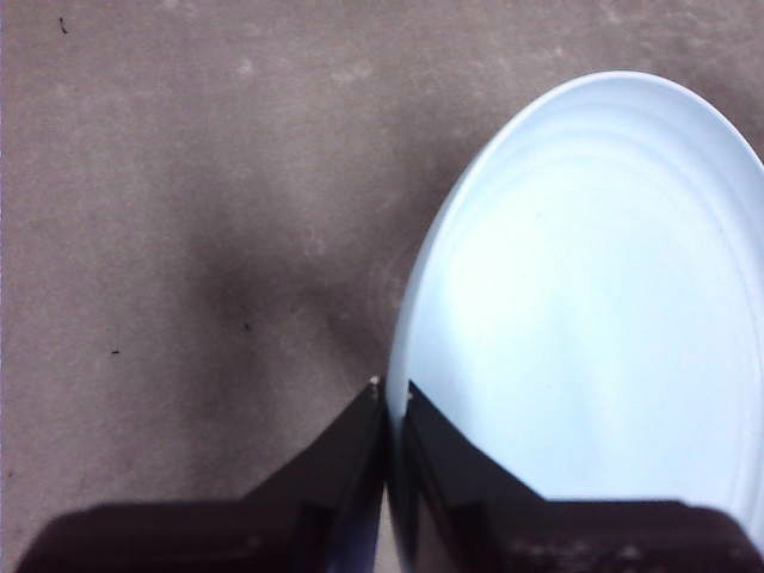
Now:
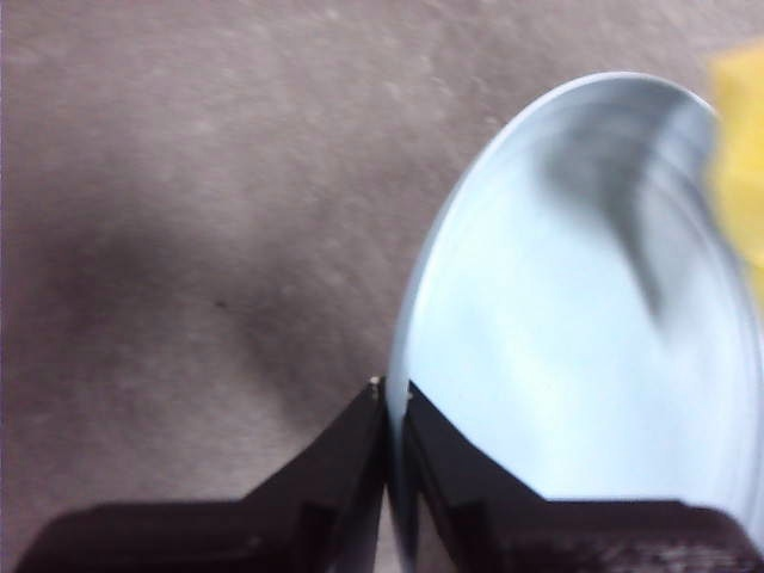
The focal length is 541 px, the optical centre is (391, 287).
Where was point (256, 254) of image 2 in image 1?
hidden
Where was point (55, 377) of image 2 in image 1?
[353, 292]
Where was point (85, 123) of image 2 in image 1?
[381, 126]
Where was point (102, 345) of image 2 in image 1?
[382, 276]
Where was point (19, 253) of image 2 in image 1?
[336, 208]
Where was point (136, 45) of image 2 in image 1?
[418, 73]
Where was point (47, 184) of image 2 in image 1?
[356, 164]
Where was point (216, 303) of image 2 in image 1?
hidden
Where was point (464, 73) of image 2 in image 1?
hidden
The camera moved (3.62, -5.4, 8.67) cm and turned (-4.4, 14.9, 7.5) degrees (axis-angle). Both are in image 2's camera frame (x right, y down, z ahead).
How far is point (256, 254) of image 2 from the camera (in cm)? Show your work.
Same point in image 1: hidden, so can't triangulate
Estimated depth: about 29.6 cm
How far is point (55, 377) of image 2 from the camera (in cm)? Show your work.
Same point in image 1: (353, 292)
Lens distortion: small
Corrected for the turn = (353, 292) rotated by (4.4, -14.9, -7.5) degrees = (204, 264)
Shift in x = 204 - 55 = 149 px
Pixels from centre = 204 - 391 = -187 px
Depth = (focal length * move right - pixels from centre * move ahead) / shift = (541 * 3.62 - (-187) * 8.67) / 149 = (1958.42 - (-1621.29)) / 149 = 3579.71 / 149 = 24.0 cm
